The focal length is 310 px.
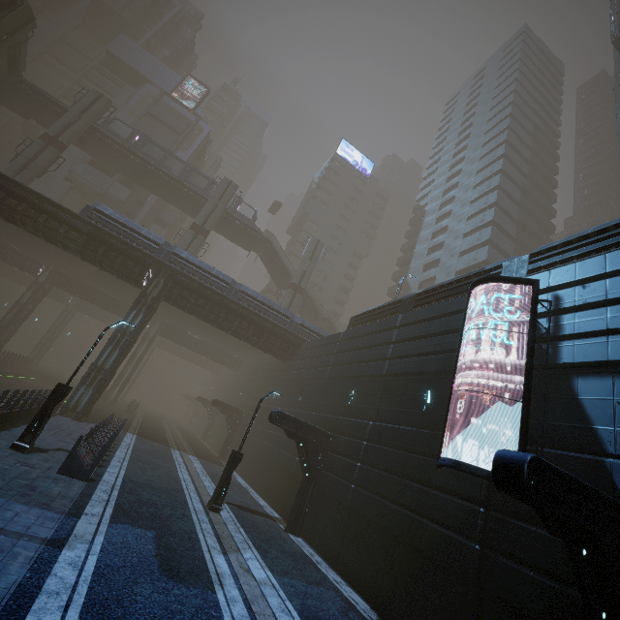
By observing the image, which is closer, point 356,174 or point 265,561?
point 265,561

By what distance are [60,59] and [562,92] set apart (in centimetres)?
9305

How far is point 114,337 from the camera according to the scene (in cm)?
2227

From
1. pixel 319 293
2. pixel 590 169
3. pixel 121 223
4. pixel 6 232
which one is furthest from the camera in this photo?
pixel 590 169

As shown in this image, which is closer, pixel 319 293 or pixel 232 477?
pixel 232 477

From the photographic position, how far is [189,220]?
66.8m

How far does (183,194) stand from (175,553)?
40.1 metres

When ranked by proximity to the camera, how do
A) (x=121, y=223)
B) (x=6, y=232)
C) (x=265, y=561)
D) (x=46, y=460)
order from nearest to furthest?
(x=265, y=561) < (x=46, y=460) < (x=121, y=223) < (x=6, y=232)

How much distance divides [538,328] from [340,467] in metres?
10.4

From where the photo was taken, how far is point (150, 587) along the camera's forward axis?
6.57 m

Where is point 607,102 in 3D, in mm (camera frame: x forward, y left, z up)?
(74688, -71770, 50064)

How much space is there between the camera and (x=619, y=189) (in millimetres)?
63250

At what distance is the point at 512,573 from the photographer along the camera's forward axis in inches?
294

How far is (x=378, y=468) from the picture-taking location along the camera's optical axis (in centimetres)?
1311

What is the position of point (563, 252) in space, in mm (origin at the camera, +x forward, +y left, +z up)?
(11070, -9047, 2058)

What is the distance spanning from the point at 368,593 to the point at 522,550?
590cm

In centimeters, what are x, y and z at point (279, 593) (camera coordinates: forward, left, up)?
(864, 85, -790)

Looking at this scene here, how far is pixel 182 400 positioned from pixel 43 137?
59175 millimetres

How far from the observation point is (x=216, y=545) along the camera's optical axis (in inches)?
397

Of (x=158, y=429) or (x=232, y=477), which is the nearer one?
(x=232, y=477)

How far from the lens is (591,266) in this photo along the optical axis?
31.2 ft

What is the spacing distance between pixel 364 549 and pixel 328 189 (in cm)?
6569

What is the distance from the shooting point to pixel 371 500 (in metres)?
12.3
